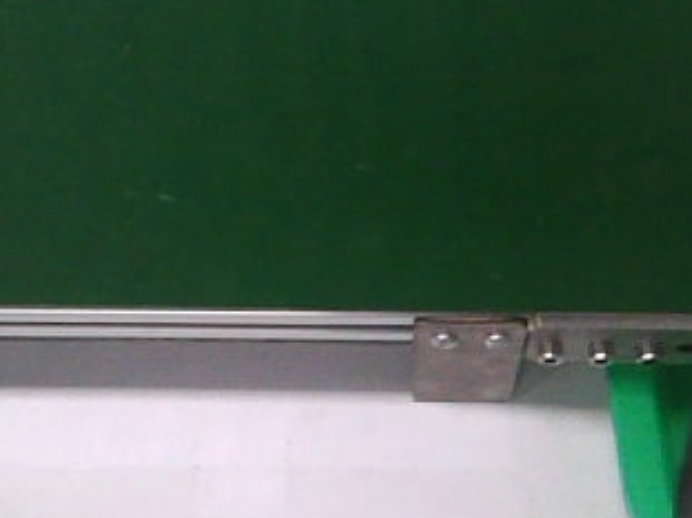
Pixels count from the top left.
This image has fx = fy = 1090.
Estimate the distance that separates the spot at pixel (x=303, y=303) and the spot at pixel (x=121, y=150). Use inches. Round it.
3 in

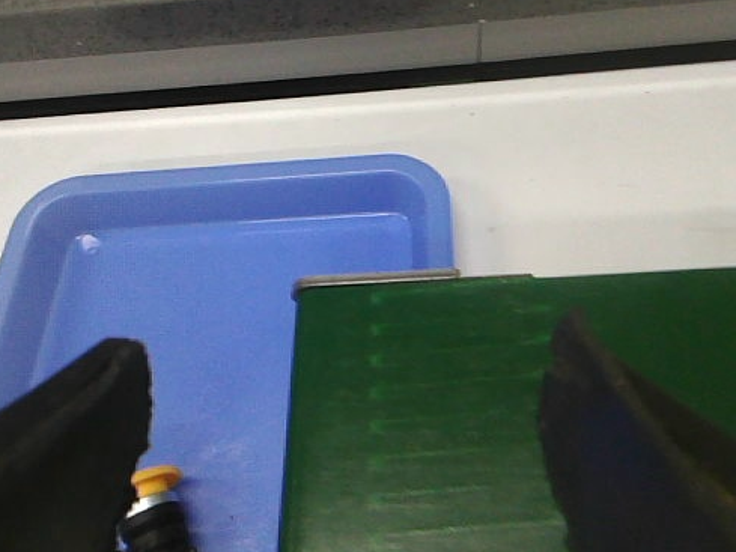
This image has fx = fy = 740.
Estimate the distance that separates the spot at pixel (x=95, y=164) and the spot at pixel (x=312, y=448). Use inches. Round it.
11 in

